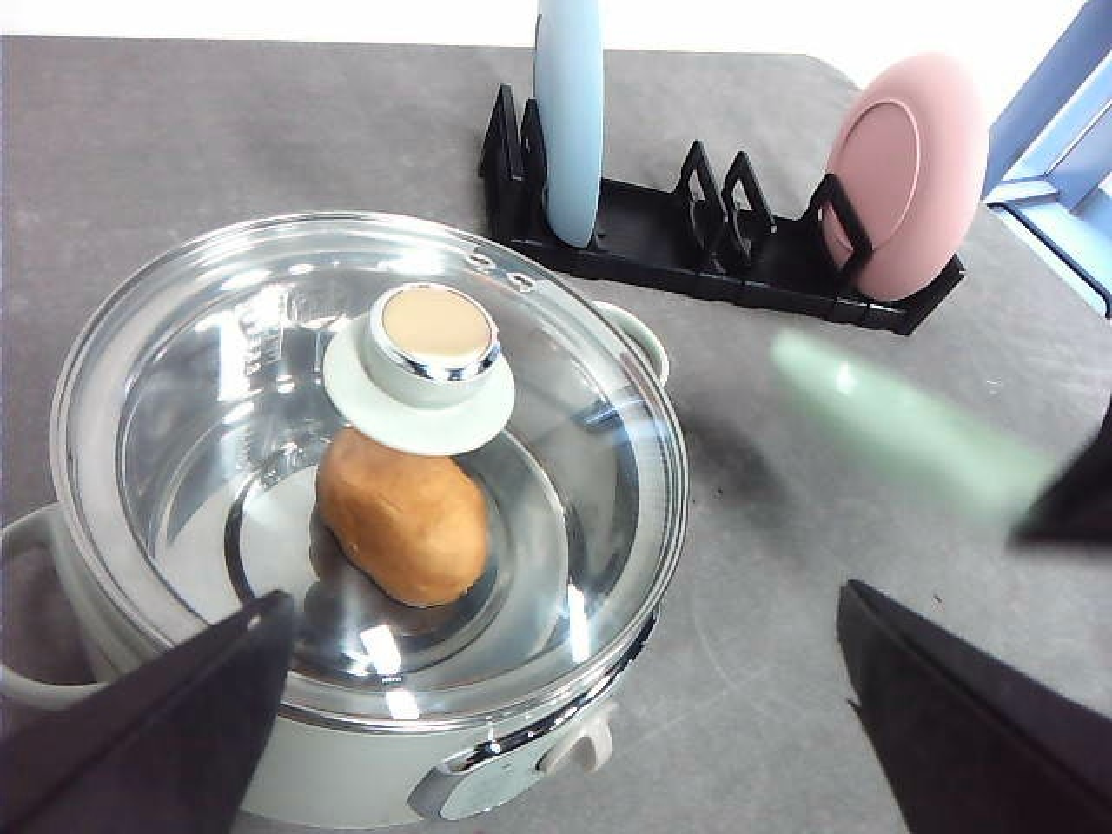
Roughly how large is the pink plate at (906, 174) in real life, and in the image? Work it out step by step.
Actual span: about 17.3 cm
Edge pixels: (888, 68), (936, 276)
Span in the image = sqrt((936 - 888)^2 + (276 - 68)^2) = 213 px
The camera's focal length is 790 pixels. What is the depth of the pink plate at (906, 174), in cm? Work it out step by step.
Depth = focal length * actual span / span in the image = 790 * 17.3 / 213 = 64.2 cm
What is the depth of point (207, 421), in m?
0.352
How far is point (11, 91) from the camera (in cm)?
56.0
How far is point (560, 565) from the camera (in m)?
0.409
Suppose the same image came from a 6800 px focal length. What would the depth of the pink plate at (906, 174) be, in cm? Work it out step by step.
Depth = focal length * actual span / span in the image = 6800 * 17.3 / 213 = 552.3 cm
